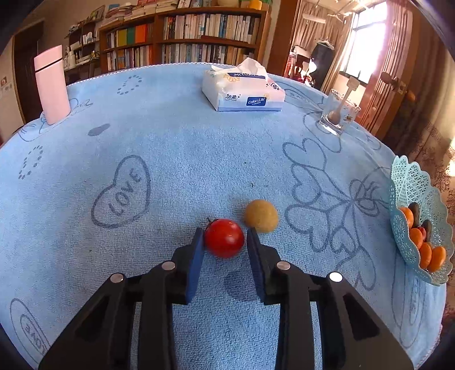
What 3D move in camera directions (left/right, up/down, forward/back) takes the round tan fruit at pixel <261, 216> to the position of the soft plastic-wrapped tissue pack at pixel <242, 91>? Give it in inches. No need to be exact. Positive means left and up and forward. Format: JSON
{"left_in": 0, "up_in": 6, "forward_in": 4}

From the soft plastic-wrapped tissue pack, is the tomato at pixel <224, 238> down or up in the frame? Format: JSON
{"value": "down"}

Does the round tan fruit at pixel <261, 216> have a width larger than 0.53 inches? Format: JSON
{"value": true}

Is the soft plastic-wrapped tissue pack closer to the camera or farther from it than the tomato at pixel <224, 238>? Format: JSON
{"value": "farther"}

